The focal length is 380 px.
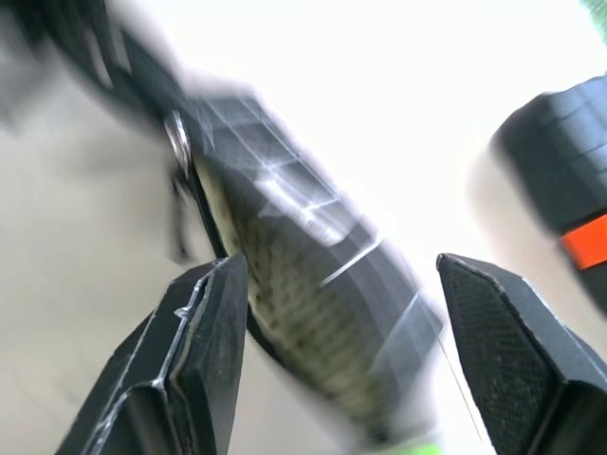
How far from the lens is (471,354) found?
0.083 meters

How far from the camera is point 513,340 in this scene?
66 mm

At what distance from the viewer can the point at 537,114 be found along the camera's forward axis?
26.4 cm

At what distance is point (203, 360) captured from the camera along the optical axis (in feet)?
0.199

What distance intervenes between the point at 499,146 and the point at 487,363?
0.269 meters

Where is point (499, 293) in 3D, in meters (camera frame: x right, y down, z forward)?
(0.039, 0.013, 0.072)

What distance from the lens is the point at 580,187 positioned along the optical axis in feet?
0.817

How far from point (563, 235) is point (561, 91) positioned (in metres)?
0.106

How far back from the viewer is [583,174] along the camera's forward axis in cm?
24.7

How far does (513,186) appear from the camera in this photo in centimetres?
29.8

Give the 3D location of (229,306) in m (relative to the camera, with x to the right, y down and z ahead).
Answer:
(-0.015, 0.017, 0.079)

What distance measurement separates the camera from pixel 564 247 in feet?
0.935

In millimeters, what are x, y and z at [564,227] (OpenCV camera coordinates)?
(193, 0, 267)

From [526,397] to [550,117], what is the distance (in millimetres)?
264

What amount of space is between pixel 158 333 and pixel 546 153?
0.291m

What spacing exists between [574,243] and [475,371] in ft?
0.771

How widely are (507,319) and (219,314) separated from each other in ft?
0.176

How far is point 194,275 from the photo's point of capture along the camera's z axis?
7.9cm
